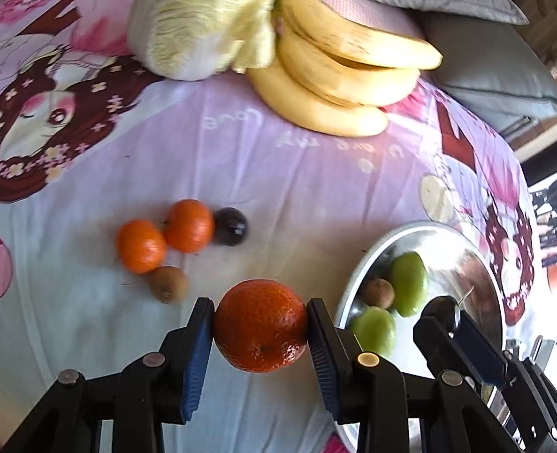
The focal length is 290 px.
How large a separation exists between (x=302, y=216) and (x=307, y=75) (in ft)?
0.401

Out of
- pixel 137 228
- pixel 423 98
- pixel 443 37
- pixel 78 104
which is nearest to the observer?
pixel 137 228

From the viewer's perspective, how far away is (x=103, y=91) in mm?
214

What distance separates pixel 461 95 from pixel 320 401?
516 mm

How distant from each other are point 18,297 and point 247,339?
0.187m

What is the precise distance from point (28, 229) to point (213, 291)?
0.519 ft

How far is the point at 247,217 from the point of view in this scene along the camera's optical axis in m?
0.221

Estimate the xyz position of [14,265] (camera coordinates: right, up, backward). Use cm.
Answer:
(-20.0, -2.9, -14.9)

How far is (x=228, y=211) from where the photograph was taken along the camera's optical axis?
0.199 m

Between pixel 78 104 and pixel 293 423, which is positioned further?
pixel 78 104

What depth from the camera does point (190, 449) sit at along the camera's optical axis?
5.95 inches

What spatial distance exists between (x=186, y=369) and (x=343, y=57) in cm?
26.5

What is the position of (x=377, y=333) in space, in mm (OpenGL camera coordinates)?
(74, -77, -192)

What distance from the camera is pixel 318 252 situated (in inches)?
9.02

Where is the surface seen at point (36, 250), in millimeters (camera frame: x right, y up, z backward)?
(-181, -17, -160)

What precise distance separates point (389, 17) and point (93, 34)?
19.80 inches

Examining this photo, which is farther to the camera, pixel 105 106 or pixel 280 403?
pixel 105 106

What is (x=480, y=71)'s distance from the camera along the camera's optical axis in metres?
0.361

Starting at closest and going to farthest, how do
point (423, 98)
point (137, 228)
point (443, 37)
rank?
point (137, 228)
point (423, 98)
point (443, 37)

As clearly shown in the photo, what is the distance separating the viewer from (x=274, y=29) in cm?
21.7

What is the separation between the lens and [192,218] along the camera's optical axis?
180 mm

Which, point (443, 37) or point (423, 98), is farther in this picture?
point (443, 37)

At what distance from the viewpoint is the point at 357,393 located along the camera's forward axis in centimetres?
7.0
